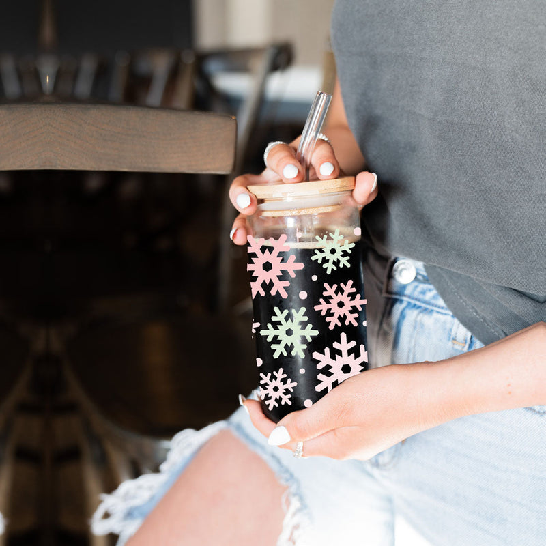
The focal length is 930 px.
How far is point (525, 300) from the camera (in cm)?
67.4
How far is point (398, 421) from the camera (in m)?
0.633
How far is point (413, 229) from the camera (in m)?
0.709
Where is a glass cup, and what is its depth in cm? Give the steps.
Location: (306, 291)
Opposite edges: (302, 408), (308, 183)
Apparent size = sqrt((308 - 302)^2 + (408 - 183)^2) = 225 px
Actual size ≈ 15.1 cm
Depth = focal length * actual size / apparent size = 930 * 15.1 / 225 = 62.4 cm
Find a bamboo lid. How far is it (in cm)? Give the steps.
Location: (302, 188)
Opposite edges: (250, 191), (353, 184)
Apparent size = sqrt((353 - 250)^2 + (191 - 184)^2) = 103 px
Actual size ≈ 6.6 cm
Depth = focal length * actual size / apparent size = 930 * 6.6 / 103 = 59.6 cm
